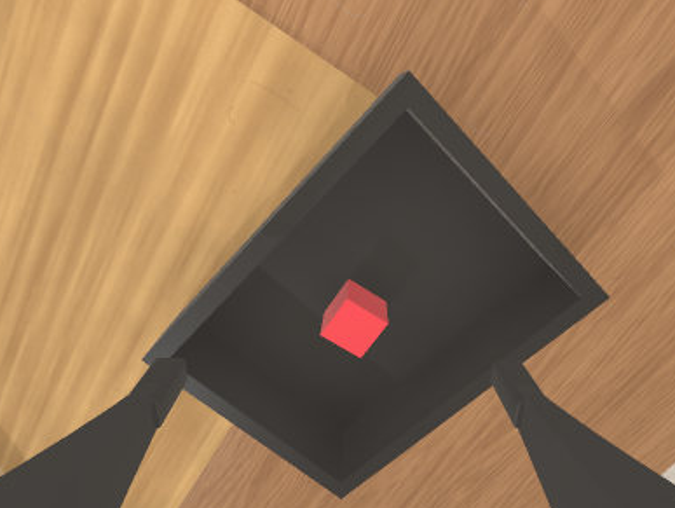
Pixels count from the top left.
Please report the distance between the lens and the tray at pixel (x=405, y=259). about 0.202 m
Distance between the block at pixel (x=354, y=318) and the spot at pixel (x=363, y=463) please about 0.071 m
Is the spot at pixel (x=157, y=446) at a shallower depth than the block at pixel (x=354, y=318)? no
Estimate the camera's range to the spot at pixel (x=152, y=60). about 0.183 m
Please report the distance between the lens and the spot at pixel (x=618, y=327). about 0.212 m
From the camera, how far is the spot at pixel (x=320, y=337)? about 0.218 m
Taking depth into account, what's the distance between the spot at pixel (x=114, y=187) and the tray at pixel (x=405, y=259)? about 0.131 m
